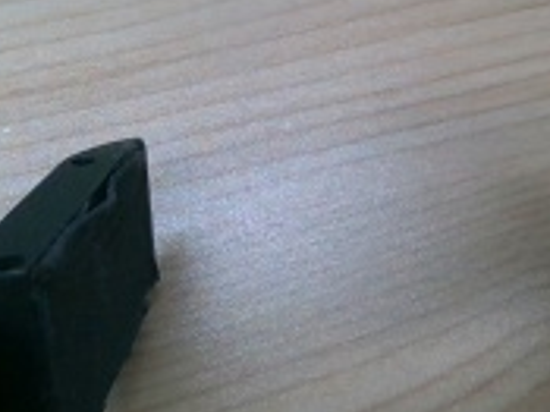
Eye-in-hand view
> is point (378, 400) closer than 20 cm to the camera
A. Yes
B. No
A. Yes
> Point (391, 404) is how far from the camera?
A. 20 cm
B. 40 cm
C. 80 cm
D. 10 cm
D. 10 cm
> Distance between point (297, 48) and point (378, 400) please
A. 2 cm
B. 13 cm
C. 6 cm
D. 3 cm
C. 6 cm
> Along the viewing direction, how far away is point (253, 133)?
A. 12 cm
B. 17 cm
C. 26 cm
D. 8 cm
A. 12 cm
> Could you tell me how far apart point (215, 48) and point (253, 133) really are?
2 cm
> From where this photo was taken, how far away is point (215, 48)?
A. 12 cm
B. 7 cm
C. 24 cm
A. 12 cm
